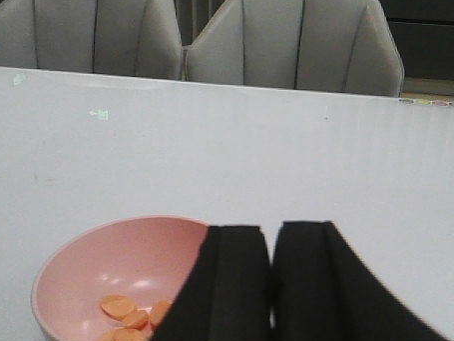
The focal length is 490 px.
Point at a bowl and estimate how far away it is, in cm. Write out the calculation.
Position in the image: (139, 258)
Edge pixels: (63, 246), (151, 305)
Span in the image = √((151 - 63)² + (305 - 246)²) = 106 px
True span ≈ 7.8 cm
Distance from the camera = focal length × true span / span in the image = 490 × 7.8 / 106 = 36.1 cm
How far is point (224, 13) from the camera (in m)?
1.124
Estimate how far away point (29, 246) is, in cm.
43.4
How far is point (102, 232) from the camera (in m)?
0.366
